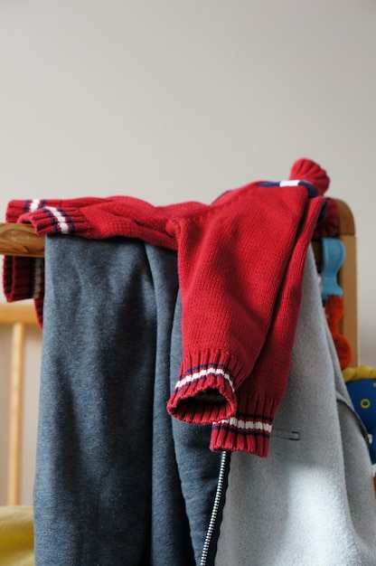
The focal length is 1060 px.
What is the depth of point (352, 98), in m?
1.909
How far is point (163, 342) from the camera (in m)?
1.191
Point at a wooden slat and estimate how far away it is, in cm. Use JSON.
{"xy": [16, 414], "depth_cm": 171.7}
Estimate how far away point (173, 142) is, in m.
1.847
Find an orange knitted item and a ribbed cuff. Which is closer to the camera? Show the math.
Orange knitted item: pixel (333, 329), depth ≈ 136.4 cm
Ribbed cuff: pixel (206, 388), depth ≈ 103.9 cm
Depths: 103.9 < 136.4
Answer: ribbed cuff
